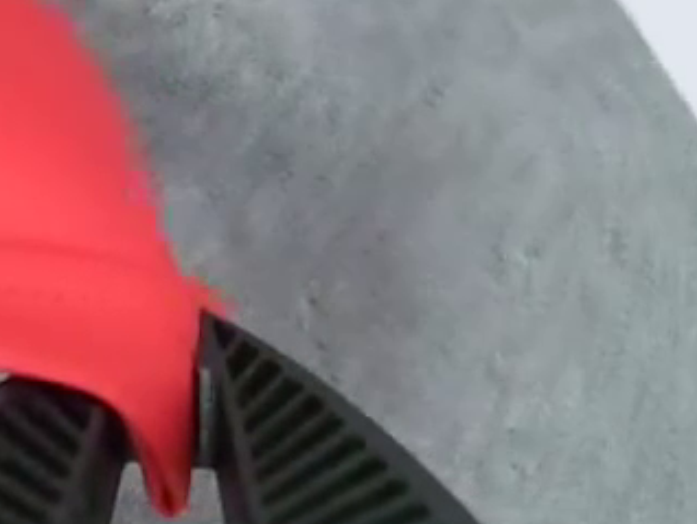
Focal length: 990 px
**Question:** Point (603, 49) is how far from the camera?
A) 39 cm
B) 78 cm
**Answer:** A

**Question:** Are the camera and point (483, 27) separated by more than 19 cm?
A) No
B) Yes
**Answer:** B

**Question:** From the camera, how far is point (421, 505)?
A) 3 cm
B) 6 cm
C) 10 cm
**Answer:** C

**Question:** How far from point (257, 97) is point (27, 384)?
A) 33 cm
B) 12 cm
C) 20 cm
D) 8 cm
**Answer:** C

